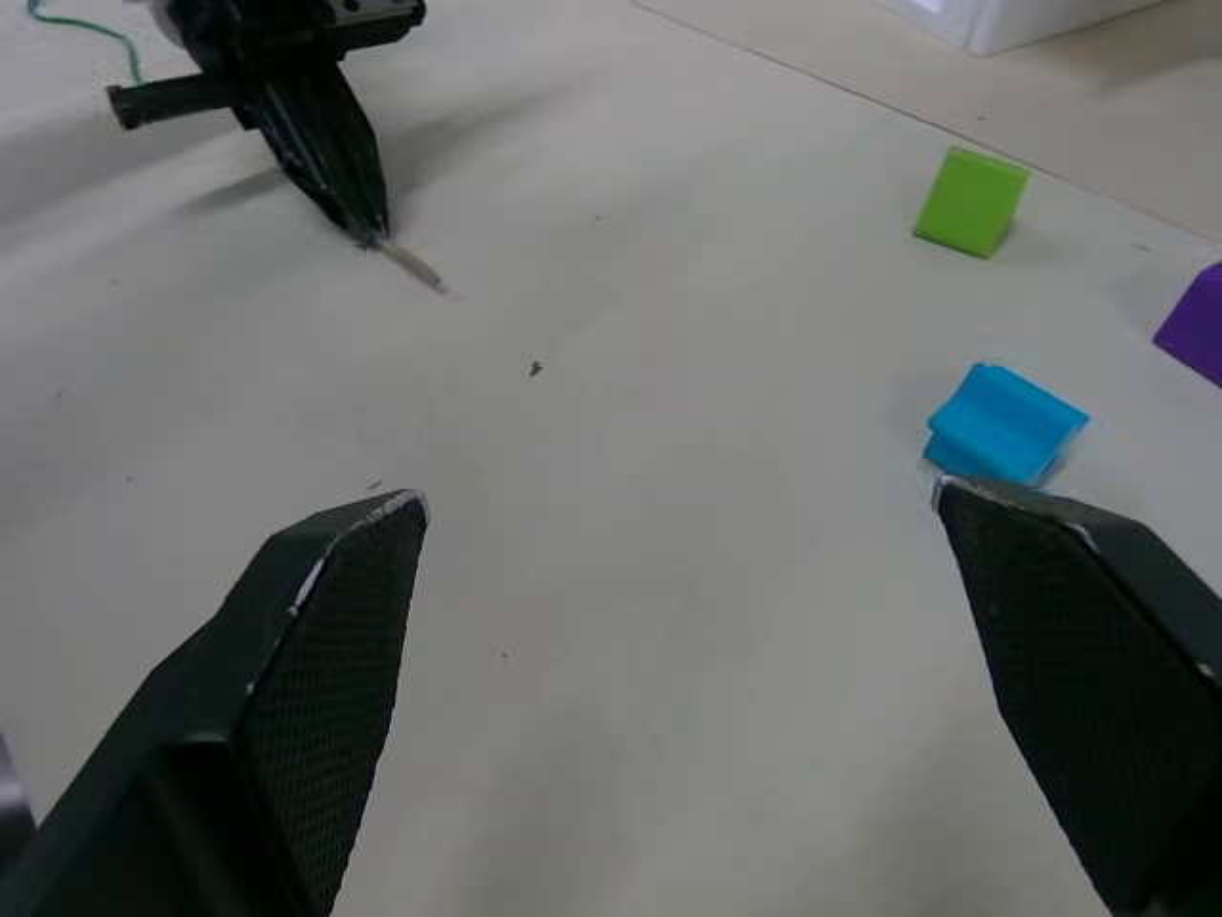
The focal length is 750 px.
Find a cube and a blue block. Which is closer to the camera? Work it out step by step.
Cube: pixel (978, 190), depth: about 26.4 cm
Blue block: pixel (1003, 430), depth: about 19.6 cm
Depths: 19.6 < 26.4
Answer: blue block
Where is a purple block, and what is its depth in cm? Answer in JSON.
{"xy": [1190, 335], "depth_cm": 23.4}
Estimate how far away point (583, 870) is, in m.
0.136
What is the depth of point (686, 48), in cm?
40.4
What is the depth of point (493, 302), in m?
0.264
